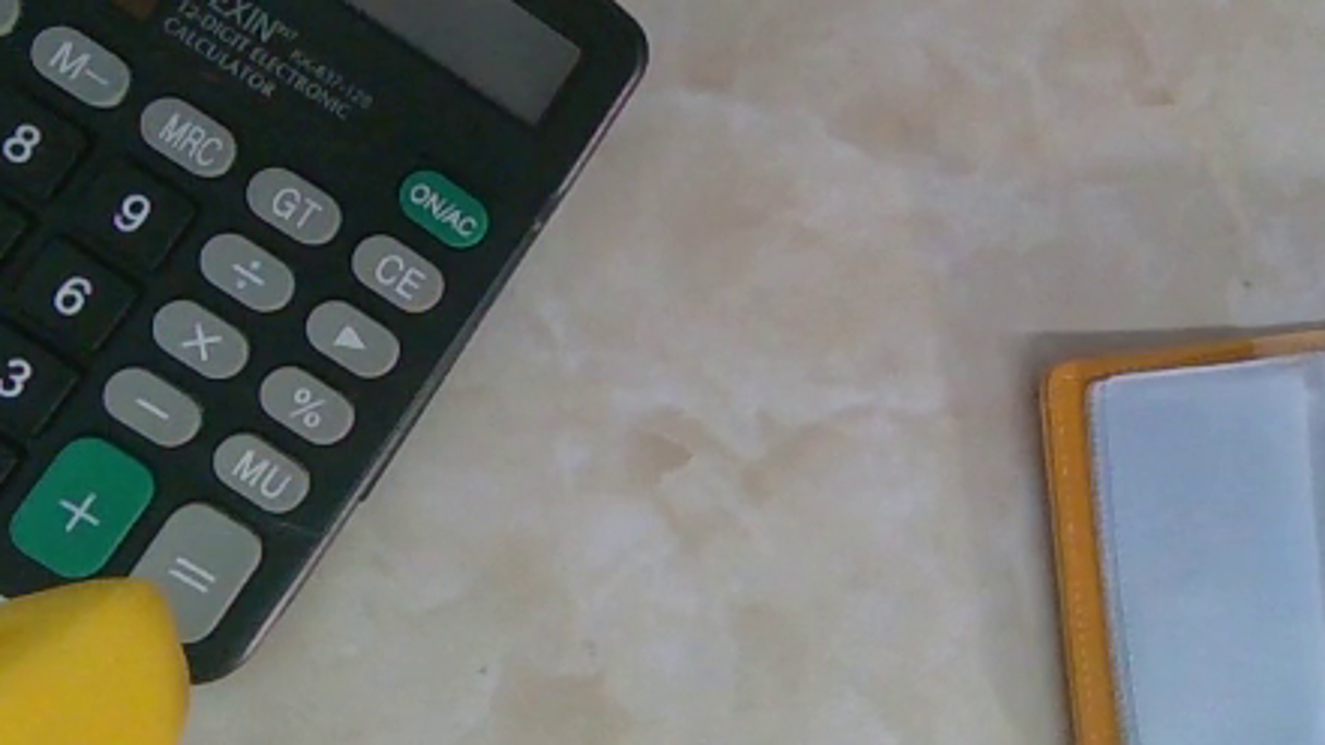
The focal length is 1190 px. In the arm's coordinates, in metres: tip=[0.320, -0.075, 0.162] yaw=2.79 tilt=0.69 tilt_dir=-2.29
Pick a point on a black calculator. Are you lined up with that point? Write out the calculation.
Black calculator: at (178, 211)
Going straight down, the gripper lands at: (552, 519)
Error right in the picture ≈ -0.069 m
Error up in the picture ≈ 0.054 m
Picture right, in the arm's axes = (cos(yaw), sin(yaw)) = (cos(2.79), sin(2.79)) = (-0.939, 0.344)
Picture up, in the arm's axes = (-sin(yaw), cos(yaw)) = (-0.344, -0.939)
Move = error right × picture right + error up × picture up = -0.069 × (-0.939, 0.344) + 0.054 × (-0.344, -0.939) = (0.046, -0.074) m
New position = tip + move = (0.320, -0.075) + (0.046, -0.074) = (0.366, -0.149) m
Distance to move = √(0.046² + (-0.074)²) = 0.087 m
Lined up (within 0.02 m)? 0.087 ≥ 0.02, so no
